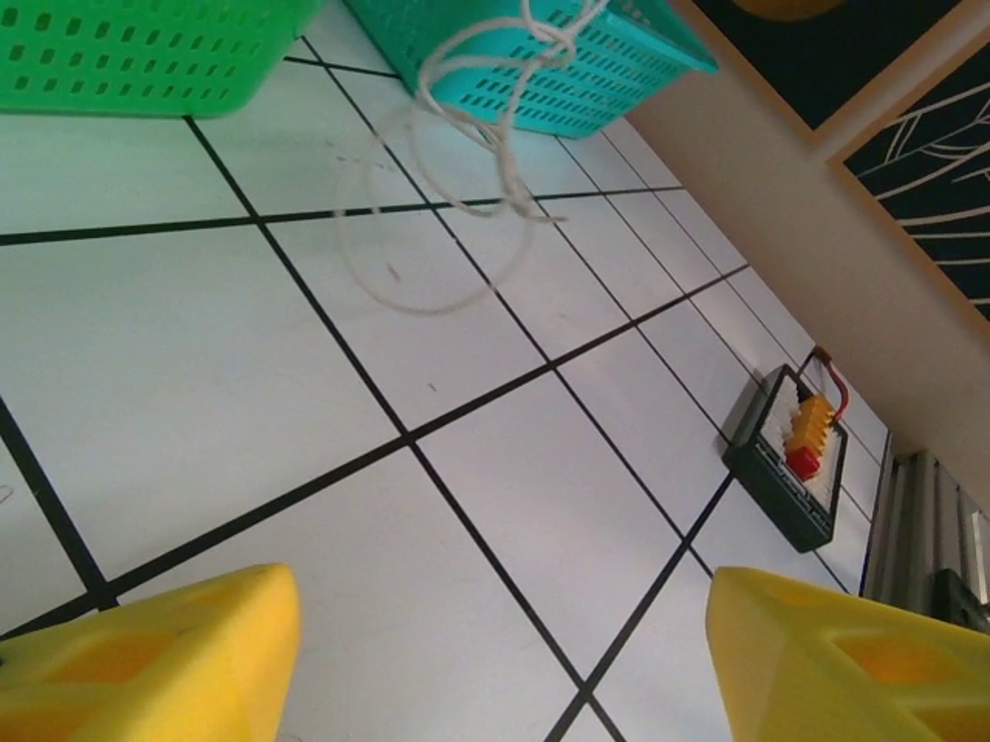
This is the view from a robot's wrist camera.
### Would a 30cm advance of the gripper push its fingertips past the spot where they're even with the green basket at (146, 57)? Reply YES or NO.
YES.

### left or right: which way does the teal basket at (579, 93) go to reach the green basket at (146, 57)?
Left.

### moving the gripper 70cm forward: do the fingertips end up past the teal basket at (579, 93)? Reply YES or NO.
YES.

